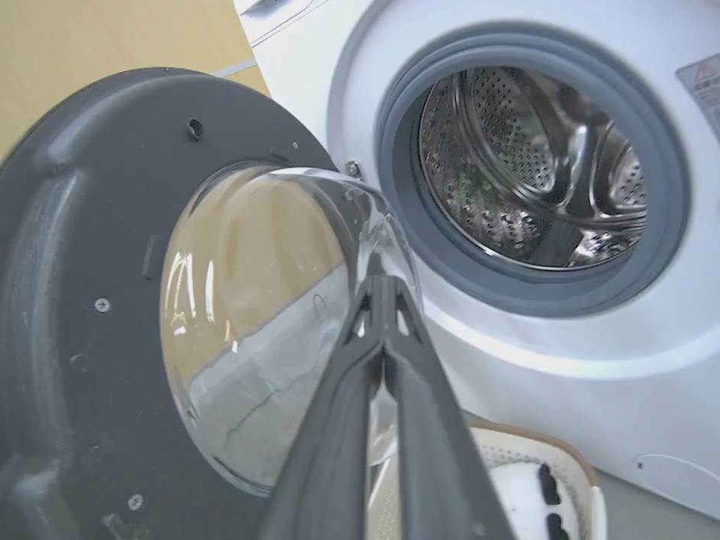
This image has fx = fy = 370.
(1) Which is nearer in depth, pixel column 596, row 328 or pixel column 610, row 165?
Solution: pixel column 596, row 328
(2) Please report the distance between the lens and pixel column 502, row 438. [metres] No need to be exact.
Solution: 0.54
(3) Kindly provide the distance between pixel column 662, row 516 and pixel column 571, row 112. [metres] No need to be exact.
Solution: 0.64
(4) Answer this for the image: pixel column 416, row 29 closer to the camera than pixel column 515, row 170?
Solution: yes
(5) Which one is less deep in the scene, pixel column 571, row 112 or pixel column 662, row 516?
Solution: pixel column 662, row 516
